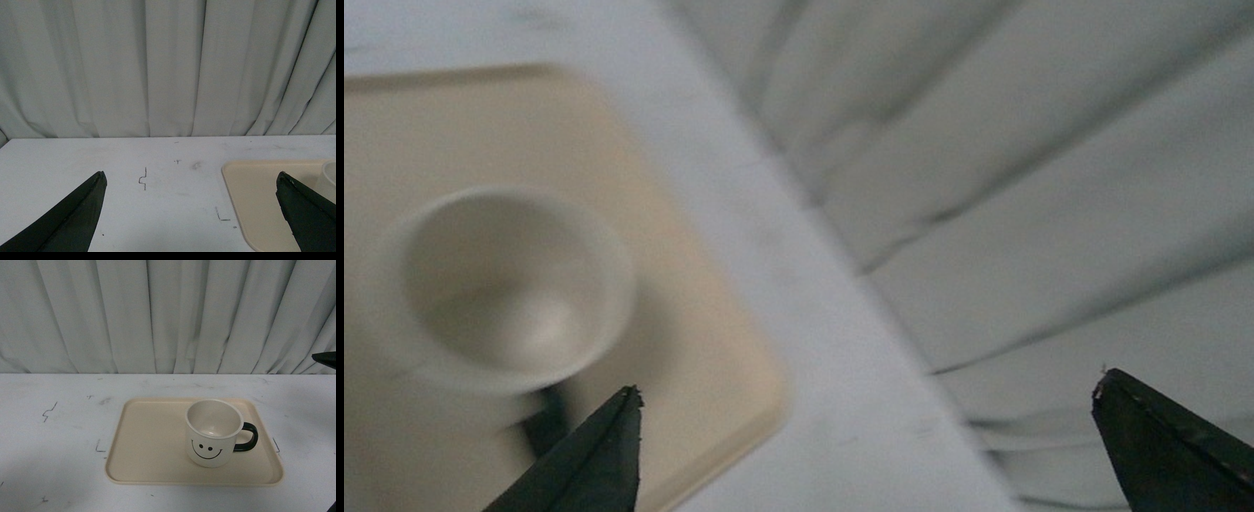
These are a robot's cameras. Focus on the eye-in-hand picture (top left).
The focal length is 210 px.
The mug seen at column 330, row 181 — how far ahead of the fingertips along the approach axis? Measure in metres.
0.163 metres.

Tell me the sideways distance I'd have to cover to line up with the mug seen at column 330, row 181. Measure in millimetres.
247 millimetres to the right.

